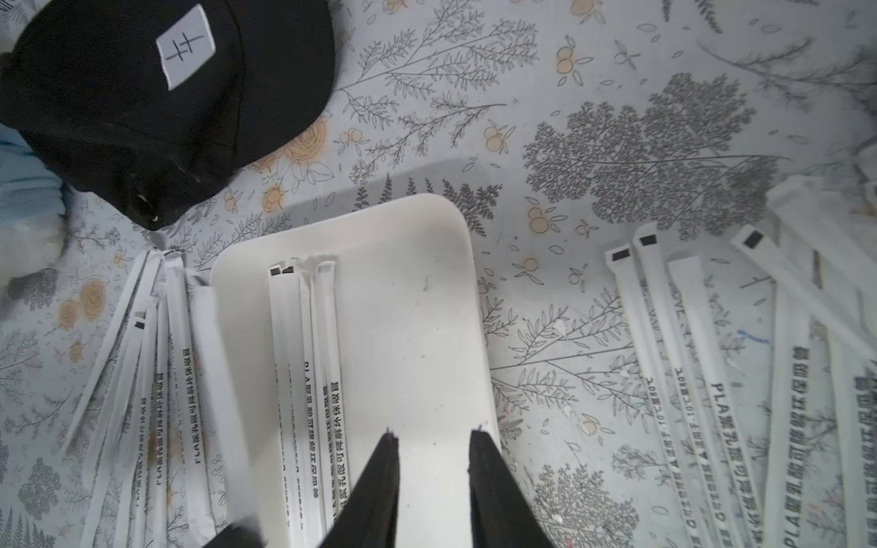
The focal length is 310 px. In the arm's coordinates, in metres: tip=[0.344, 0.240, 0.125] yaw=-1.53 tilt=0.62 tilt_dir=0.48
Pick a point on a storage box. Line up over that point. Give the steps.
Storage box: at (408, 309)
Where the gripper would land: (483, 376)
Error right in the image ≈ -0.051 m
Error up in the image ≈ 0.038 m
Image right, in the arm's axes = (cos(yaw), sin(yaw)) = (cos(-1.53), sin(-1.53)) = (0.041, -0.999)
Image up, in the arm's axes = (-sin(yaw), cos(yaw)) = (0.999, 0.041)
Move = error right × image right + error up × image up = -0.051 × (0.041, -0.999) + 0.038 × (0.999, 0.041) = (0.036, 0.053) m
Goal = tip + move = (0.344, 0.240) + (0.036, 0.053) = (0.380, 0.293) m
Length of the move = √(0.036² + 0.053²) = 0.064 m
Lined up already (within 0.02 m)? 0.064 ≥ 0.02, so no
